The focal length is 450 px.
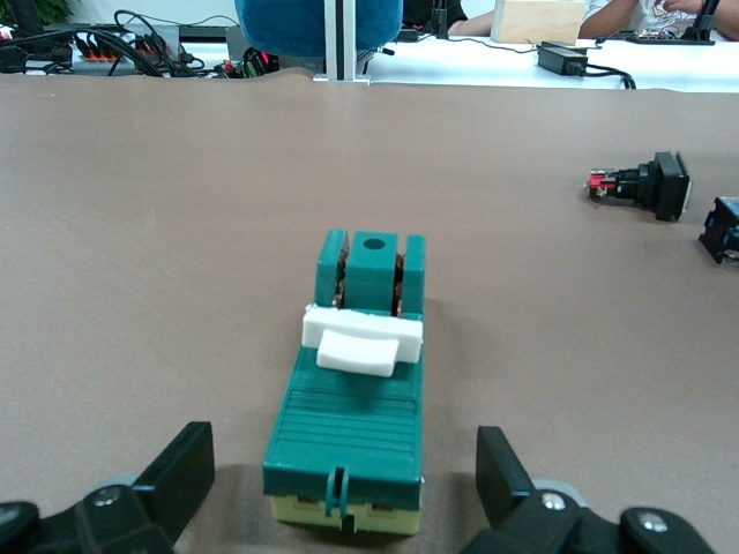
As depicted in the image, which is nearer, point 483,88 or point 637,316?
point 637,316

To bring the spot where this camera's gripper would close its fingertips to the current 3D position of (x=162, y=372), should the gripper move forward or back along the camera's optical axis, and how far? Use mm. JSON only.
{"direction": "forward", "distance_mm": 20}

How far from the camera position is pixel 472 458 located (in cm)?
15.4

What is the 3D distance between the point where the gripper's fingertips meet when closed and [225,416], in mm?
47

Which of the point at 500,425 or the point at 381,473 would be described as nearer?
the point at 381,473

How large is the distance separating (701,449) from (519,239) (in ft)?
0.50

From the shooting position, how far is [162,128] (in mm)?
456

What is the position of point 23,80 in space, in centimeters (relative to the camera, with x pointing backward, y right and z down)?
(-63.1, -49.6, -28.7)

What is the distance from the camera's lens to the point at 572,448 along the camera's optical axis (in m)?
0.16

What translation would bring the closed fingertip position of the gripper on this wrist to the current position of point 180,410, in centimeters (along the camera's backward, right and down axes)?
(-0.4, -6.3, -1.4)

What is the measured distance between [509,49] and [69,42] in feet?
2.95

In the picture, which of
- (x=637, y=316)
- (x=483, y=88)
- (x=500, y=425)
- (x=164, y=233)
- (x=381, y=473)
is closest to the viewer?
(x=381, y=473)

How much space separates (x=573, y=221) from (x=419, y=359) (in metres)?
0.21

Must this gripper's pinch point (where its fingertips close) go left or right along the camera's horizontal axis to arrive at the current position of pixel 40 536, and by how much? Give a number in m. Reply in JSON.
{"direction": "left", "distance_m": 0.063}

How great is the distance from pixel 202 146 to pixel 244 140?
3.9 cm

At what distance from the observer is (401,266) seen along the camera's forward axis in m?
0.18

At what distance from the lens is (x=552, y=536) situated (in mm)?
92

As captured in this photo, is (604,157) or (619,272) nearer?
(619,272)

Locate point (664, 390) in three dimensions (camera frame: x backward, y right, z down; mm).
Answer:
(-181, 119, 44)

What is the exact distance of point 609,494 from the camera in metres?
0.14

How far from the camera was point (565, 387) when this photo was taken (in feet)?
0.60

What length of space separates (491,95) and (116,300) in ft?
1.77

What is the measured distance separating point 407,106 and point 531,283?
373 millimetres

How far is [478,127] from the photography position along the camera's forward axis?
47.7 centimetres

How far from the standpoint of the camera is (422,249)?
6.96 inches

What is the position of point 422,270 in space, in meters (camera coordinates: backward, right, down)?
(-0.166, 0.018, -0.004)

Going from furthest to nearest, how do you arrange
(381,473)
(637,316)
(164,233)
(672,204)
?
(672,204), (164,233), (637,316), (381,473)
